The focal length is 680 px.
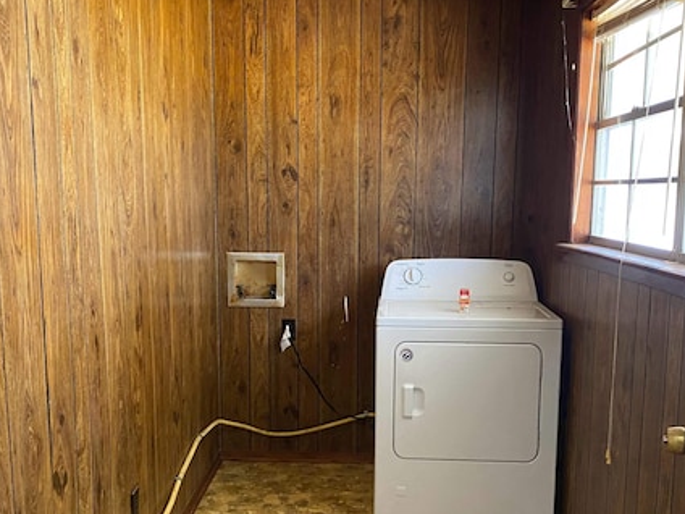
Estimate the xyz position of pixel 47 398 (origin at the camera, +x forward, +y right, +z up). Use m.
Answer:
(1.50, -0.66, -0.32)

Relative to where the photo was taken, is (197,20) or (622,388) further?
(197,20)

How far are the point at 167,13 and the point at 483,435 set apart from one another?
1.91 metres

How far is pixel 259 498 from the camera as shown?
287cm

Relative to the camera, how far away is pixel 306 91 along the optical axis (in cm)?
316

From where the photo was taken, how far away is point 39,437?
4.78 feet

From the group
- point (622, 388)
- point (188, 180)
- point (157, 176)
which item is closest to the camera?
point (622, 388)

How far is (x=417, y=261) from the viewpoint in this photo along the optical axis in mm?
3039

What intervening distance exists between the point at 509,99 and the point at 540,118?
0.75 ft

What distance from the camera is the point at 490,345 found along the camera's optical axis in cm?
247

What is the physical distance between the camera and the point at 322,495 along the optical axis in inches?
114

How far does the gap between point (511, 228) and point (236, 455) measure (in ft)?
5.70

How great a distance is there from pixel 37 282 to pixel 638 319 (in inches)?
59.6

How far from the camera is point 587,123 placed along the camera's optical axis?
246 centimetres

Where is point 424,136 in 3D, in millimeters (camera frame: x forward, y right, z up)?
(3146, 377, 549)

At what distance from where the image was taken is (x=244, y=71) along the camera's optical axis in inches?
125

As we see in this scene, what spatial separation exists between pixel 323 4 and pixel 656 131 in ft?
5.53

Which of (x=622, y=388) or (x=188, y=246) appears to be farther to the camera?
(x=188, y=246)

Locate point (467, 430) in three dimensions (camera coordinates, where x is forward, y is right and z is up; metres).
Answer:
(2.50, 0.47, -0.66)

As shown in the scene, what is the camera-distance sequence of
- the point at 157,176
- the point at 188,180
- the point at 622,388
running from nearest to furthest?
the point at 622,388
the point at 157,176
the point at 188,180

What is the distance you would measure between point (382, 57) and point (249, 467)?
79.6 inches

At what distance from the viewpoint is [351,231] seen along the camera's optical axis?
3.19 metres

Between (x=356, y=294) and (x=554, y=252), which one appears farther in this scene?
(x=356, y=294)
